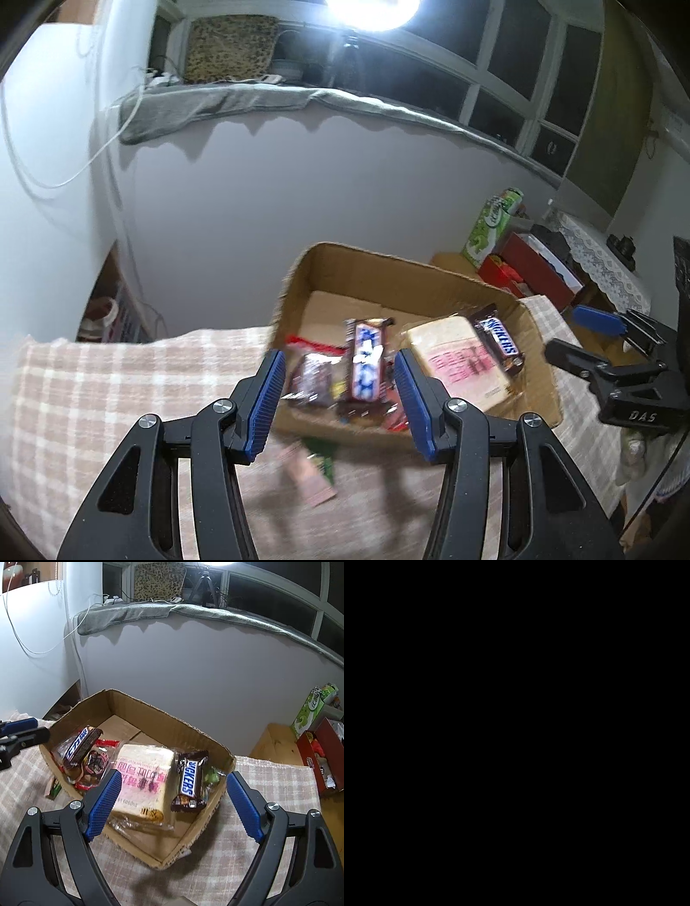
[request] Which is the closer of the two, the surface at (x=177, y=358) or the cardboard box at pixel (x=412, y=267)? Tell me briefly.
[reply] I'd say the surface at (x=177, y=358).
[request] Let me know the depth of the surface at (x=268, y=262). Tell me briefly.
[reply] Roughly 68.8 cm.
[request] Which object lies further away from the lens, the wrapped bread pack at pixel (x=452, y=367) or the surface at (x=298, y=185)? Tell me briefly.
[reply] That would be the surface at (x=298, y=185).
